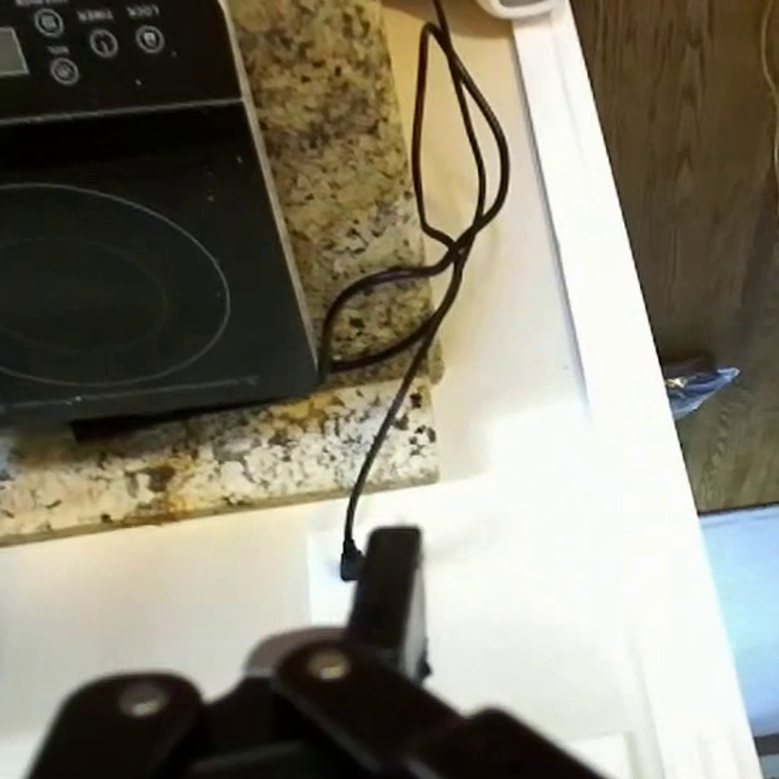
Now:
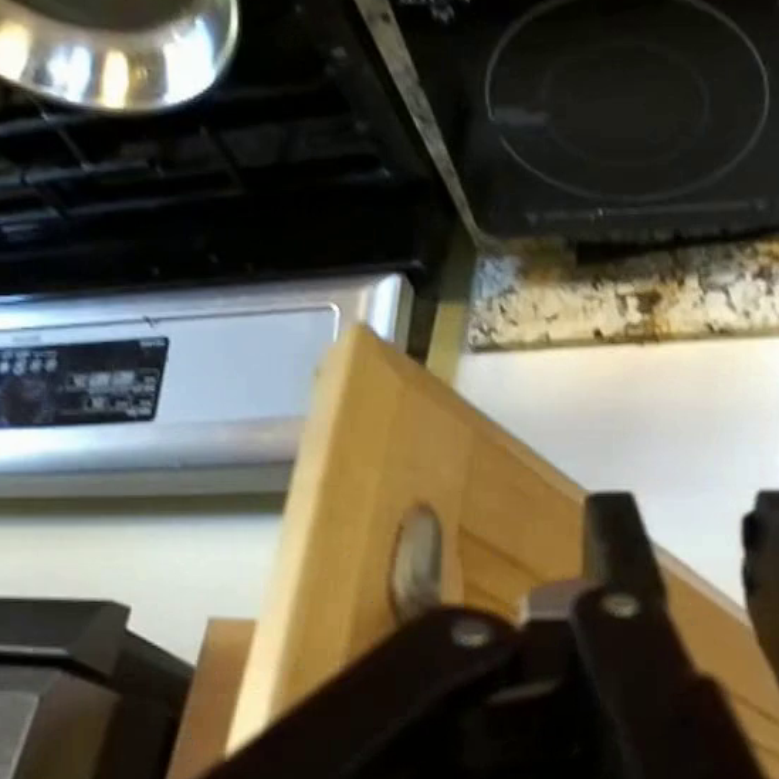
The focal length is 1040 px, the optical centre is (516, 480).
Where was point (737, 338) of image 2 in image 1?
[258, 508]
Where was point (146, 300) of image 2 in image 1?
out of view
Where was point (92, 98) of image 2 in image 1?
out of view
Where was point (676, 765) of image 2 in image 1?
on the gripper
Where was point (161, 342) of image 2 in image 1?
out of view
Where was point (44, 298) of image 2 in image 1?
out of view
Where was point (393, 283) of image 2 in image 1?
out of view
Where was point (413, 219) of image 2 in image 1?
out of view
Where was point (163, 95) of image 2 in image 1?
out of view
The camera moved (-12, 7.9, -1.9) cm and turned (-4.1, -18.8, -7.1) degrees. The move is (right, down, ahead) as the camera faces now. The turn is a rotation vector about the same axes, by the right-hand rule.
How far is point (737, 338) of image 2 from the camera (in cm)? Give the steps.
Same point in image 1: (258, 508)
Lens distortion: small
With the camera's turn undone = (258, 508) rotated by (4.1, 18.8, 7.1) degrees = (607, 423)
Shift in x = 607 - 737 = -130 px
Pixels from centre = 607 - 516 = 91 px
Depth = (focal length · move right - pixels from centre · move ahead) / shift = (1040 · (-12) - 91 · (-1.9)) / (-130) = (-12480 - (-172.9)) / (-130) = -12307.1 / (-130) = 94.7 cm
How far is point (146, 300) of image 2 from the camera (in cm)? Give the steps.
Same point in image 1: out of view, so can't triangulate
Depth by eye ≈ 94.9 cm
